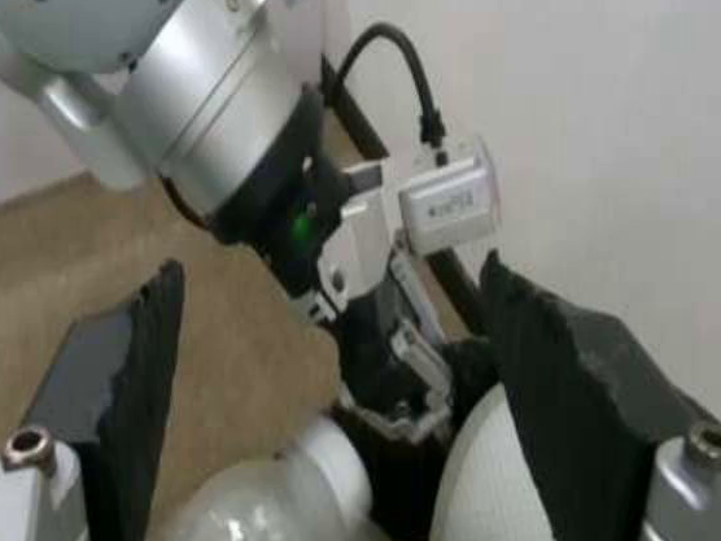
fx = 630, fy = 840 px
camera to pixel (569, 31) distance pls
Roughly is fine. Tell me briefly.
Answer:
Pixel (569, 31) has a depth from the camera of 61 centimeters.
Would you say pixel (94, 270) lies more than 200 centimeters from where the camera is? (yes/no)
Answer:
no
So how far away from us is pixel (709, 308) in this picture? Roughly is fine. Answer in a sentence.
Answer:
From the viewpoint of this photo, pixel (709, 308) is 55 centimeters away.
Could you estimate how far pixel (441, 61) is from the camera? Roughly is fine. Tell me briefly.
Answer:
The distance from the camera to pixel (441, 61) is 80 centimeters.
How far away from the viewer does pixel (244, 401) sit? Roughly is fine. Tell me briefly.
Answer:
The range from the camera to pixel (244, 401) is 76 centimeters.
